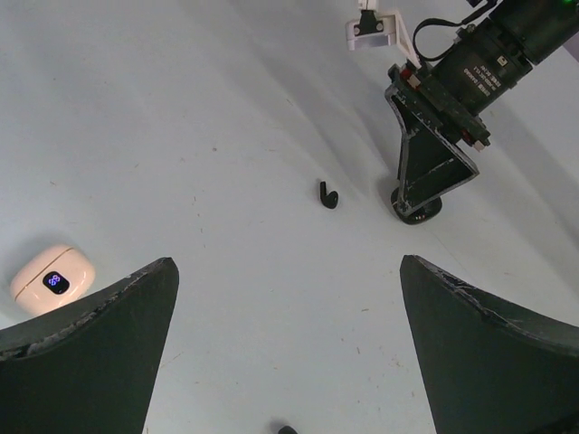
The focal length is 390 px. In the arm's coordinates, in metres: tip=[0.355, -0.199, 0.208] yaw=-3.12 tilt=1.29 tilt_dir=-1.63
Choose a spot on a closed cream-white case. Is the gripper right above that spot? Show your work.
Closed cream-white case: pixel (51, 279)
Spot straight below the gripper: (234, 331)
Gap right in the picture ≈ -0.139 m
Gap up in the picture ≈ 0.031 m
Picture right, in the arm's axes = (cos(yaw), sin(yaw)) = (cos(-3.12), sin(-3.12)) = (-1.000, -0.022)
Picture up, in the arm's axes = (-sin(yaw), cos(yaw)) = (0.022, -1.000)
Move = gap right · picture right + gap up · picture up = -0.139 · (-1.000, -0.022) + 0.031 · (0.022, -1.000) = (0.140, -0.028) m
Target = tip + move = (0.355, -0.199) + (0.140, -0.028) = (0.495, -0.227) m
Length of the move = √(0.140² + (-0.028)²) = 0.143 m
Lined up (within 0.02 m)? 0.143 ≥ 0.02, so no
